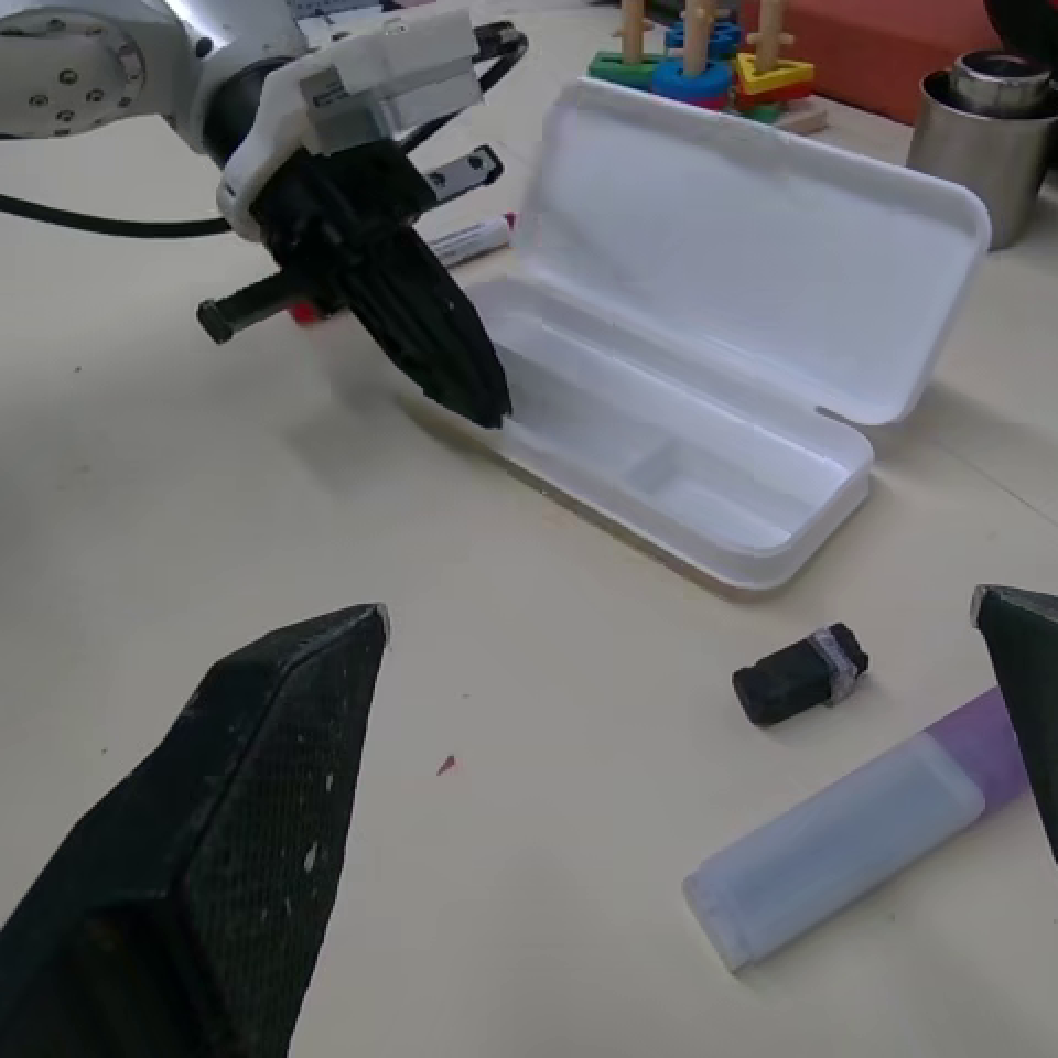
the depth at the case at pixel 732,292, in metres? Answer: About 0.353 metres.
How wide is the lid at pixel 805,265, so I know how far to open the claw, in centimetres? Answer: About 9.1 centimetres.
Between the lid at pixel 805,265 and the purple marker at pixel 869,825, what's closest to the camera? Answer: The purple marker.
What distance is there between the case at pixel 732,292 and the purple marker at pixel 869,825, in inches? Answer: About 8.5 inches.
